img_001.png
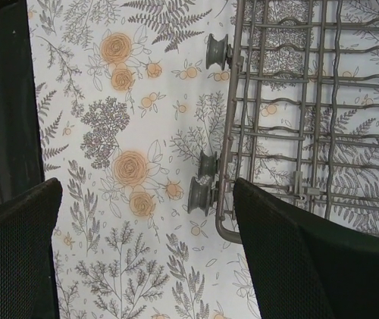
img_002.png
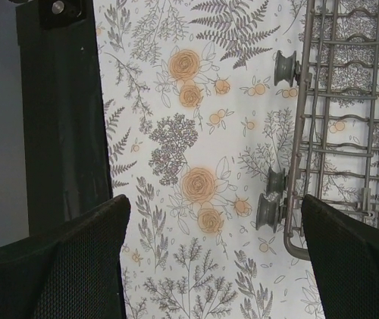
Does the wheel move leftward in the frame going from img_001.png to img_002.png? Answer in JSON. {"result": "no"}
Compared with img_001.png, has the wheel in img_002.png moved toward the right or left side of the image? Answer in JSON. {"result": "right"}
